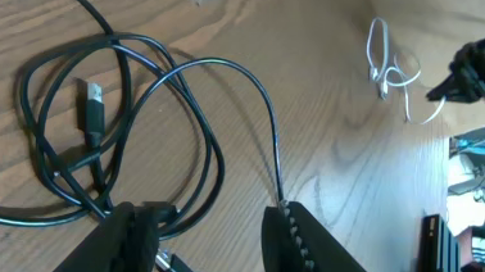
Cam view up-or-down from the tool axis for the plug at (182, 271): Down
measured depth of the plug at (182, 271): 26.4 centimetres
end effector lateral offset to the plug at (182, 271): Left by 1.7 centimetres
